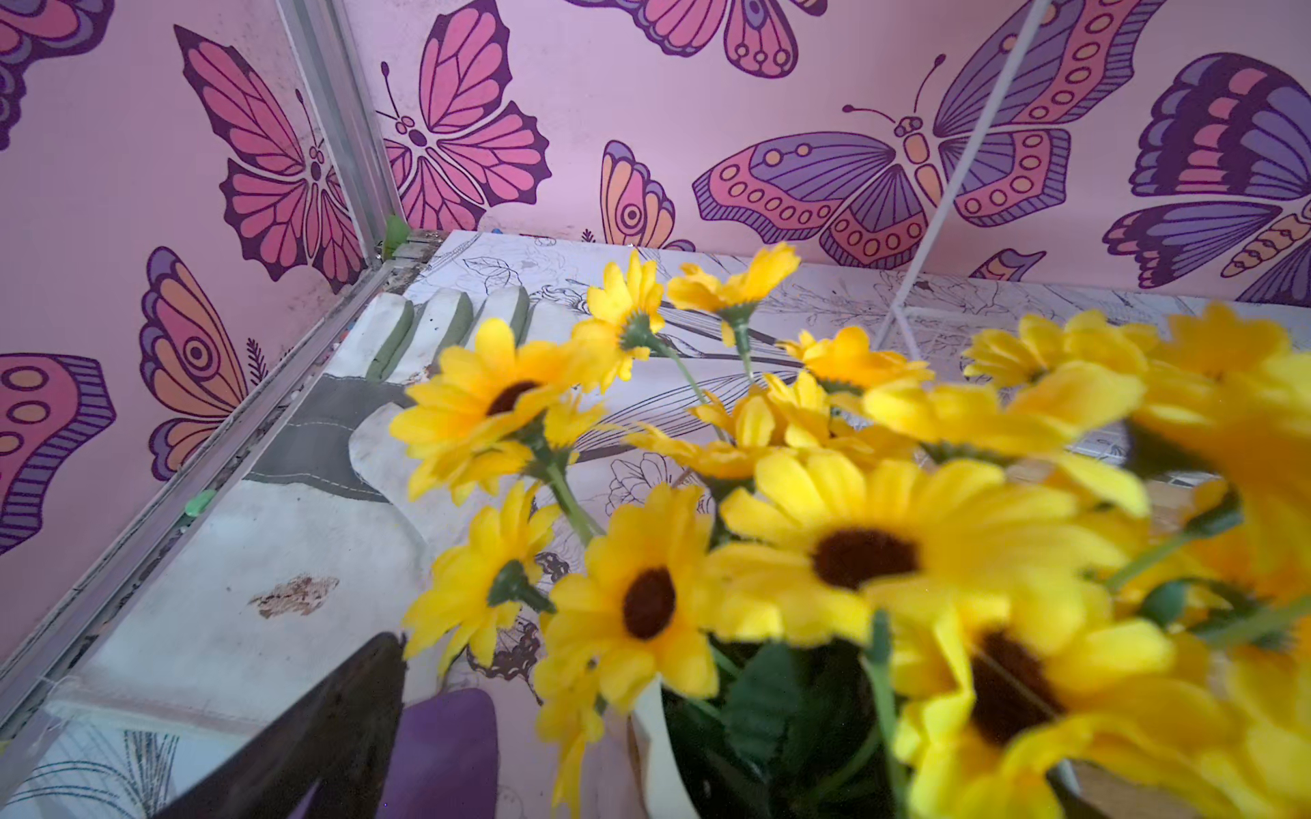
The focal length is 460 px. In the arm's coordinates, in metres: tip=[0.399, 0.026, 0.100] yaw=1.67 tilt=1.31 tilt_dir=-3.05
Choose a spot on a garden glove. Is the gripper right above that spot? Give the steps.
Garden glove: pixel (319, 441)
Where the gripper would land: (623, 771)
Error right in the picture ≈ -0.162 m
Error up in the picture ≈ 0.129 m
Picture right, in the arm's axes = (cos(yaw), sin(yaw)) = (cos(1.67), sin(1.67)) = (-0.099, 0.995)
Picture up, in the arm's axes = (-sin(yaw), cos(yaw)) = (-0.995, -0.099)
Move = error right · picture right + error up · picture up = -0.162 · (-0.099, 0.995) + 0.129 · (-0.995, -0.099) = (-0.112, -0.174) m
New position = tip + move = (0.399, 0.026) + (-0.112, -0.174) = (0.287, -0.148) m
Distance to move = √((-0.112)² + (-0.174)²) = 0.207 m
Lined up (within 0.02 m)? 0.207 ≥ 0.02, so no
